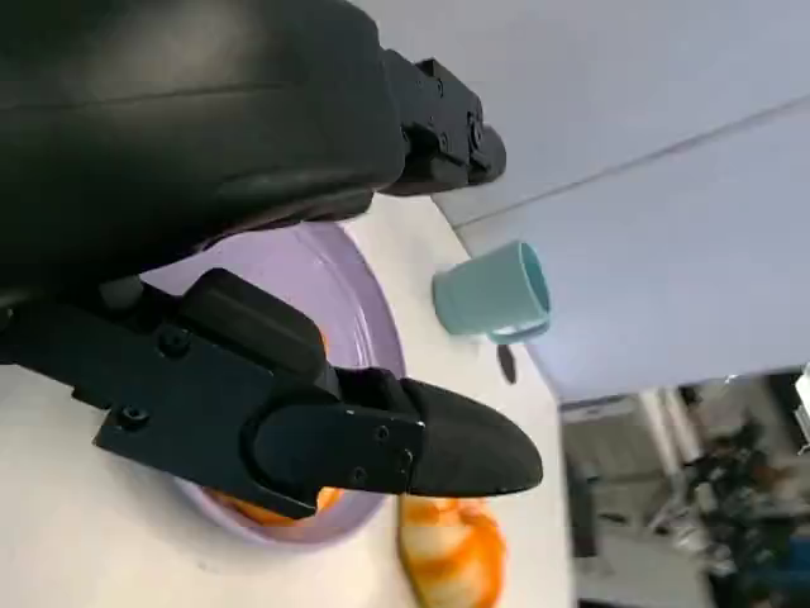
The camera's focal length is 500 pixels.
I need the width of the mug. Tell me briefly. To fit around the mug, the fingers should spread 108 mm.
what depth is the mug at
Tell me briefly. From the lens, the mug is about 442 mm away.
